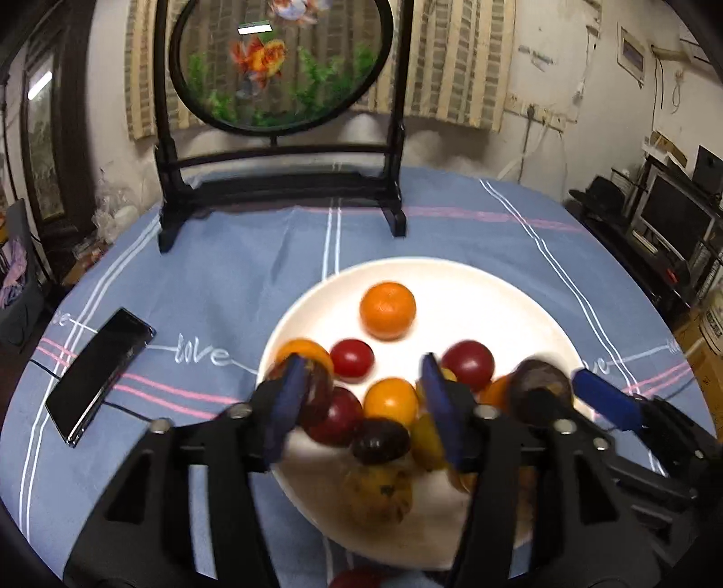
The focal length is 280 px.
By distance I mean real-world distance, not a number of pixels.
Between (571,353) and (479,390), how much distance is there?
10.7 centimetres

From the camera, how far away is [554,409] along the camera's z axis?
0.293ft

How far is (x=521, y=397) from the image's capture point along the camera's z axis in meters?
0.110

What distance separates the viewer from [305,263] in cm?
30.7

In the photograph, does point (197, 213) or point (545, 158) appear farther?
point (545, 158)

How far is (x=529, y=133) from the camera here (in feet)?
2.829

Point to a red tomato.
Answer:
(353, 579)

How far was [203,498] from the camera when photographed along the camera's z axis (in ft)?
0.389

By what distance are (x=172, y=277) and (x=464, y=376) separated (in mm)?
319

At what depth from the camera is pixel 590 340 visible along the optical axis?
0.740ft

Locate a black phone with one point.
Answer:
[100, 376]

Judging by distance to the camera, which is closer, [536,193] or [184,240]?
[184,240]

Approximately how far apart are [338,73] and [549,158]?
1111 millimetres

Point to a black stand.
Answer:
[280, 149]

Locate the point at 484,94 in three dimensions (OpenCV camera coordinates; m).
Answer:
(0.416, -0.648, 0.705)

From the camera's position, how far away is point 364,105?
32.00 inches

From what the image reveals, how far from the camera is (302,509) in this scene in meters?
0.105

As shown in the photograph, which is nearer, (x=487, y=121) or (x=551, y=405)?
(x=551, y=405)

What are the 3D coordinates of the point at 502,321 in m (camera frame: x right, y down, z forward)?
(0.133, 0.033, 0.236)

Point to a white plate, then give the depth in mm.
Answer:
[457,290], 257 mm

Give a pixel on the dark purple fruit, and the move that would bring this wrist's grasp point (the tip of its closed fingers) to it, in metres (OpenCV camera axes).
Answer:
[319, 394], offset (-0.022, 0.022, 0.007)

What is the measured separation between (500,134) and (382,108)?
49.2cm
